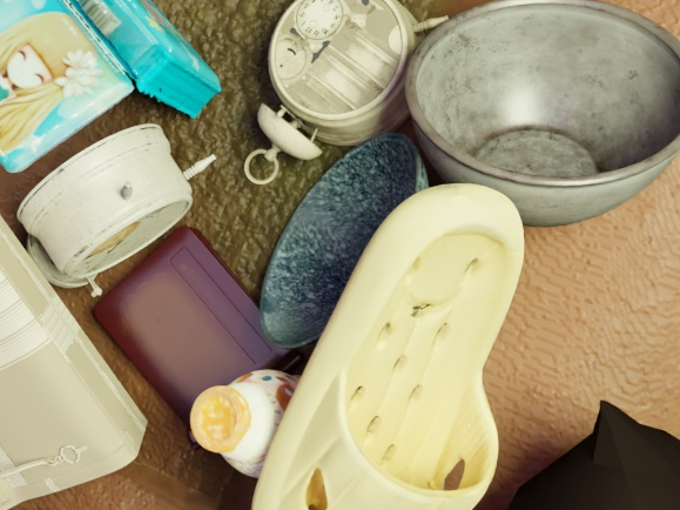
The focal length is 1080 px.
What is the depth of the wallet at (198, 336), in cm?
68.5
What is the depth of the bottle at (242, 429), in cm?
61.6
